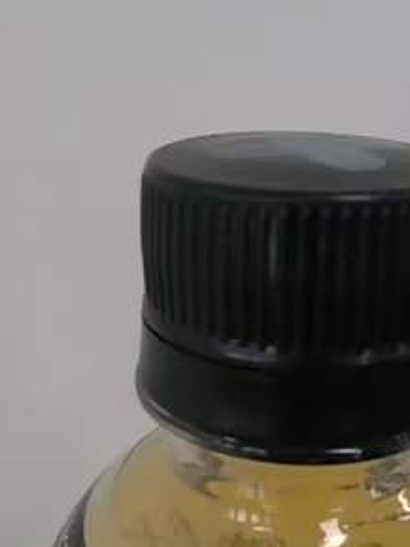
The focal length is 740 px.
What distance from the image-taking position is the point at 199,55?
0.857ft

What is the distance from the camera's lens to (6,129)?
0.241m

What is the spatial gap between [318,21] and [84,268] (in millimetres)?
121

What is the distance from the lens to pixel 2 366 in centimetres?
25.1

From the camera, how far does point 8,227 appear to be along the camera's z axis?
0.245m

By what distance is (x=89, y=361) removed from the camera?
26.3 centimetres

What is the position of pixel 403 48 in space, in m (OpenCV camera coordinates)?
(0.076, -0.086, 0.293)

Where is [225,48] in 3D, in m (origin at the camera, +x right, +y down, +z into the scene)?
(0.008, -0.075, 0.264)

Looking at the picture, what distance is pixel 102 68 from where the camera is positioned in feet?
0.819

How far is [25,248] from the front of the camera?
248mm

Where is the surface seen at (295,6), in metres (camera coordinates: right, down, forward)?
(0.032, -0.091, 0.272)

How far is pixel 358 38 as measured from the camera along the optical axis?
0.932 ft

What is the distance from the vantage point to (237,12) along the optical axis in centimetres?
26.4
